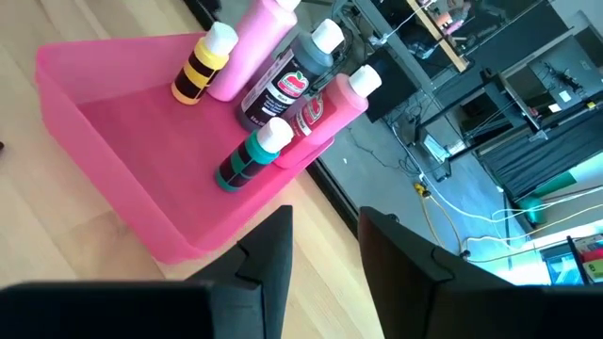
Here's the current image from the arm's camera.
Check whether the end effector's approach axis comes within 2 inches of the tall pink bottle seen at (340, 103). yes
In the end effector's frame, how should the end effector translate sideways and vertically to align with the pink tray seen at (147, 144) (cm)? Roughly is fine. 16 to the left, then 3 down
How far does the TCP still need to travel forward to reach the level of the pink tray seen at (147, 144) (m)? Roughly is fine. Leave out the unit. 0.19
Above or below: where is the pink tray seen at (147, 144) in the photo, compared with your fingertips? above
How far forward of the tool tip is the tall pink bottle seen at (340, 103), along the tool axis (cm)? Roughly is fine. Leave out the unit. 23
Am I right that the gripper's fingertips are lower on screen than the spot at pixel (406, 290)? no
